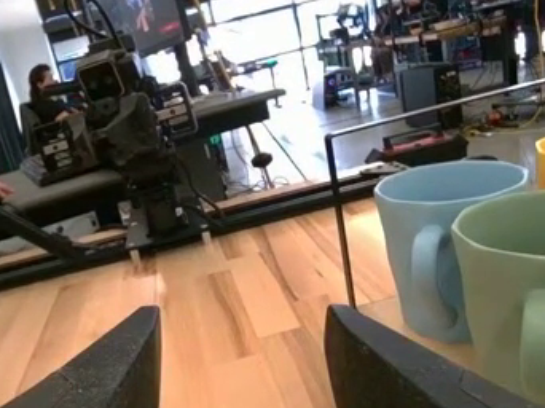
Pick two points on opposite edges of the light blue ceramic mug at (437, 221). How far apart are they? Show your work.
Actual span ≈ 11.1 cm
Edge pixels: (403, 312), (460, 162)
Span in the image = √((460 − 403)² + (312 − 162)²) = 160 px
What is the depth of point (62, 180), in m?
1.120
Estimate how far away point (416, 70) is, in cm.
390.5
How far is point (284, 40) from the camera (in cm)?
437.6
